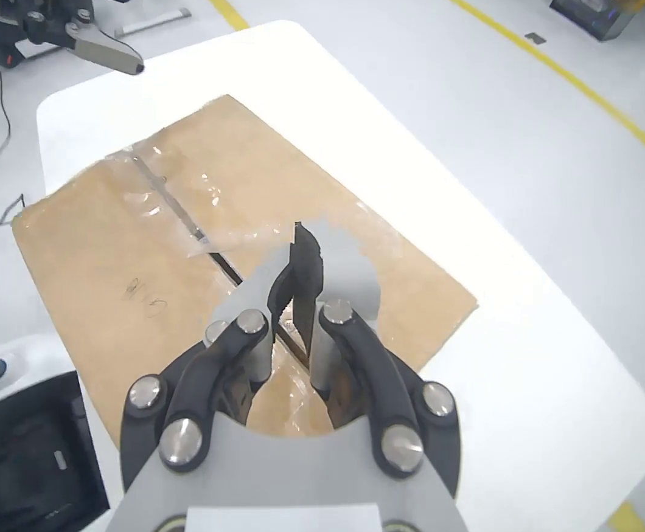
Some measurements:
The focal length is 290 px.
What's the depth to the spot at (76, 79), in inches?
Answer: ~52.2 inches
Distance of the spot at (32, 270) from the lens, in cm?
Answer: ~20.4 centimetres
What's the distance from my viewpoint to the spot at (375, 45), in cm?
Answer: ~162.3 centimetres
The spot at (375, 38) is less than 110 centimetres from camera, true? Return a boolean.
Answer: False
